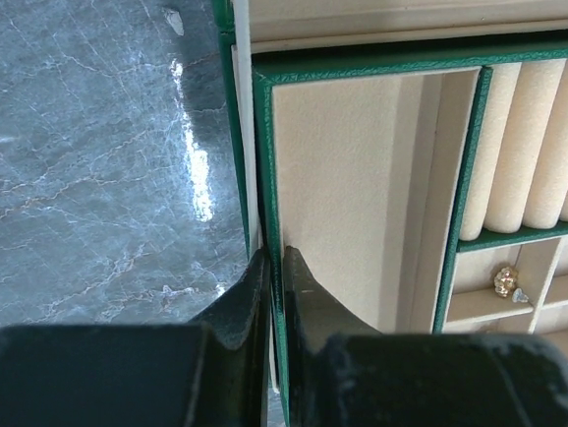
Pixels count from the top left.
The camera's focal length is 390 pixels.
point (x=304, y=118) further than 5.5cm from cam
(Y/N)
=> Y
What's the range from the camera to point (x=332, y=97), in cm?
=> 13.4cm
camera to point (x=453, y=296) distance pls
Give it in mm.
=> 216mm
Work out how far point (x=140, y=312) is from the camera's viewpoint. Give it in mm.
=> 240mm
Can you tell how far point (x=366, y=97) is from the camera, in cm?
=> 13.7cm
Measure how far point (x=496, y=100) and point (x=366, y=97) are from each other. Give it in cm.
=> 5.2cm
